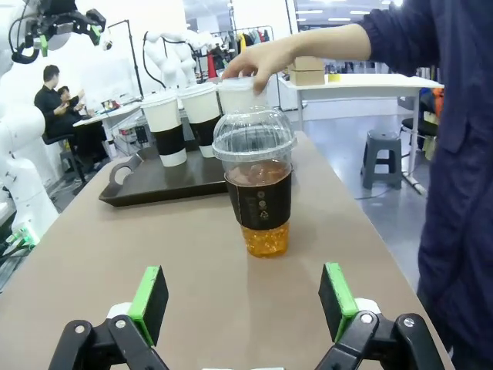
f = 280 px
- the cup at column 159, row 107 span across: 68 mm
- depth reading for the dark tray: 585 mm
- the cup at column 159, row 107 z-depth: 560 mm
